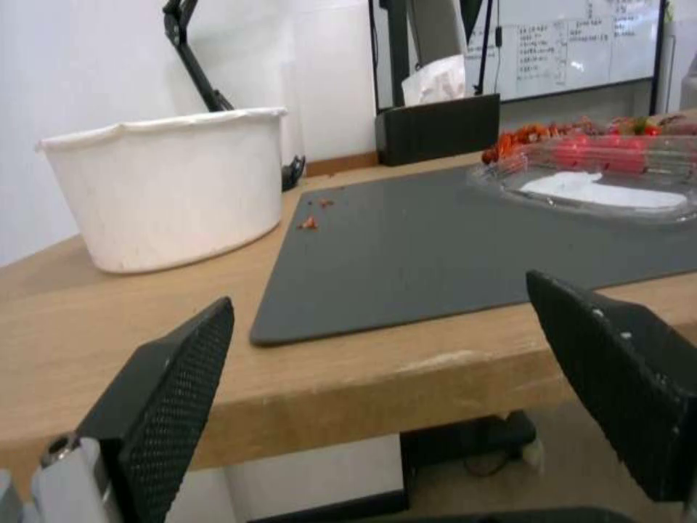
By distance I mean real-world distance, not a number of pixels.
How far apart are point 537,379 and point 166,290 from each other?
24.5 centimetres

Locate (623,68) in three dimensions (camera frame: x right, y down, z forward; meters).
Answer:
(1.970, -1.051, 2.463)

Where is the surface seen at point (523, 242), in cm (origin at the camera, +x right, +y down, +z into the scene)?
(11.9, -1.2, 23.5)

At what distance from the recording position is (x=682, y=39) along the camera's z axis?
236.7 centimetres

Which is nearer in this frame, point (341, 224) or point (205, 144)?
point (205, 144)

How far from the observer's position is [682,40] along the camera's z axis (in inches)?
93.05

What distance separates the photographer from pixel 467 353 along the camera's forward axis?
144 millimetres

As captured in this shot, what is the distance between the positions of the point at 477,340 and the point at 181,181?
24.0 centimetres

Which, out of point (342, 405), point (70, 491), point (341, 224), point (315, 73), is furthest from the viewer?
point (315, 73)

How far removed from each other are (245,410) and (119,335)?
4.66 inches

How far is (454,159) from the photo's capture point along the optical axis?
0.63 meters

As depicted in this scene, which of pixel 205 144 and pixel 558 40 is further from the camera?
pixel 558 40

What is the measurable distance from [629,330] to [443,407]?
3.00 inches

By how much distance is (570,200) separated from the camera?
28.4 cm

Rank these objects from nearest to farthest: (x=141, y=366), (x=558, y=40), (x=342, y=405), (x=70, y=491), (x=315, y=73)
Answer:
(x=70, y=491)
(x=141, y=366)
(x=342, y=405)
(x=315, y=73)
(x=558, y=40)

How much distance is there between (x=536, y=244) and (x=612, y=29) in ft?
9.82

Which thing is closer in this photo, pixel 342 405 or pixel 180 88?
pixel 342 405

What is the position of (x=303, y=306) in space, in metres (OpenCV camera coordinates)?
(-0.024, 0.017, 0.202)

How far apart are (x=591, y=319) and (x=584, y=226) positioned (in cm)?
18.8

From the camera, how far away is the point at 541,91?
243.4cm

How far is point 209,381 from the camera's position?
102mm

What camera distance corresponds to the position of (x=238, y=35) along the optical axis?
27.35 inches

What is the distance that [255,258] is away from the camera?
299mm
